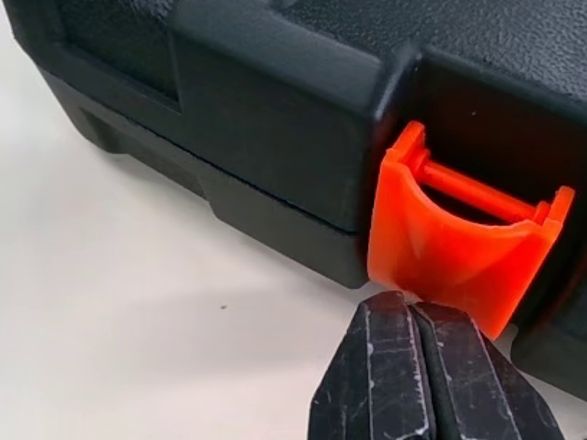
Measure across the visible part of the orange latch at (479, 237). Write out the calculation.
Actual size ≈ 2.7 cm
Endpoints: (377, 186), (539, 267)
Size in pixels = √((539 − 377)² + (267 − 186)²) = 181 px
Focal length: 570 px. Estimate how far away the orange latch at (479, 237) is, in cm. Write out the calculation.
Depth = focal length × actual size ÷ size in pixels = 570 × 2.7 ÷ 181 = 8.5 cm
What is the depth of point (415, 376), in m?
0.070
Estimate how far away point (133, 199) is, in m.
0.149
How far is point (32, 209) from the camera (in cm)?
14.6
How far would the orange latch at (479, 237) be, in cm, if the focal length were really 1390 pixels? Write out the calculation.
Depth = focal length × actual size ÷ size in pixels = 1390 × 2.7 ÷ 181 = 20.7 cm
